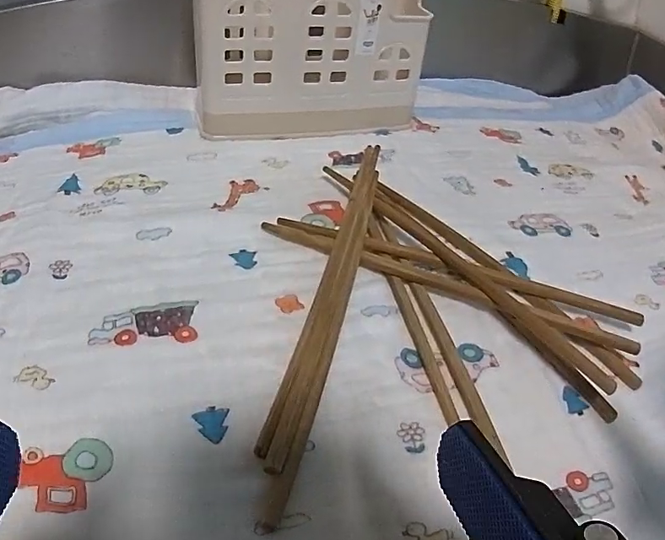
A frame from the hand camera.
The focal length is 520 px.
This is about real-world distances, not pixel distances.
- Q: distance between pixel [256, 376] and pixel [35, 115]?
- 32.3 centimeters
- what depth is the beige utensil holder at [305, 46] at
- 37.2 centimeters
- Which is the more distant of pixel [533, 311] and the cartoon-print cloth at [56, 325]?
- pixel [533, 311]
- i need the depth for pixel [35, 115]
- 38.4 centimeters
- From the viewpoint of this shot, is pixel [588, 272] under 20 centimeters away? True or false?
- false
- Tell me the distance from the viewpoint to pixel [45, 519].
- 16.3 centimeters
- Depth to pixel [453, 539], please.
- 18.6 centimeters
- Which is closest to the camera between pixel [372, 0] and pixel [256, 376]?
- pixel [256, 376]
